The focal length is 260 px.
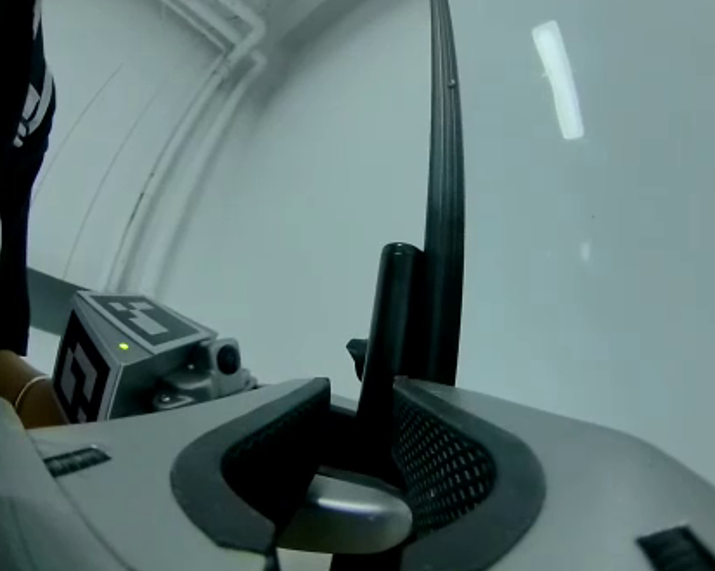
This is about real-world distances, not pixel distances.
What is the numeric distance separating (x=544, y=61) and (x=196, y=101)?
60.85 inches

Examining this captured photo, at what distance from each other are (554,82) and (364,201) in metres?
0.49

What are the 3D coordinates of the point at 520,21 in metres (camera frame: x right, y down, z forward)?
(0.422, -0.658, 0.392)

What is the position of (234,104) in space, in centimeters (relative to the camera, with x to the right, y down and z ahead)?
(-72.4, -101.7, 120.3)

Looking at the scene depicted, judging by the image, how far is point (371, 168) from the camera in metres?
0.62

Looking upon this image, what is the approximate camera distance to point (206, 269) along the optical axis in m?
1.15

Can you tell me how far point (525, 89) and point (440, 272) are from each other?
54.8 cm

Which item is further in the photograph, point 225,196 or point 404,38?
point 225,196

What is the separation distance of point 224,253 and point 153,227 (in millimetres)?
394

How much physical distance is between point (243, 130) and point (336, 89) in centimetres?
74.0

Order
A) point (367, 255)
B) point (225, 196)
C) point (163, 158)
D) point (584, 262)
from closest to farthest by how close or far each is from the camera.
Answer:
point (584, 262) < point (367, 255) < point (163, 158) < point (225, 196)

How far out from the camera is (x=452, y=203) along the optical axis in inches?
4.50

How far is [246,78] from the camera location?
121.4cm

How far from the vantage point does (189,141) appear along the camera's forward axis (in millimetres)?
1095

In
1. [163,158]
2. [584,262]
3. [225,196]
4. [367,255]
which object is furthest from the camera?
[225,196]

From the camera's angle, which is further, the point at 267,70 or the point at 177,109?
the point at 267,70

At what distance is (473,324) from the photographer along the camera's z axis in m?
0.38

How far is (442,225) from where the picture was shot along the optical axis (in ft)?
0.37

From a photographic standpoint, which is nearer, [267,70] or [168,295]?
[168,295]

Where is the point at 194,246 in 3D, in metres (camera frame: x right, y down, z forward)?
(-0.803, -0.172, 1.161)

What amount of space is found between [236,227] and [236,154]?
0.55 meters

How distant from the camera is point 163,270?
1.07 metres

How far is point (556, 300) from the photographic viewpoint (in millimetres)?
300
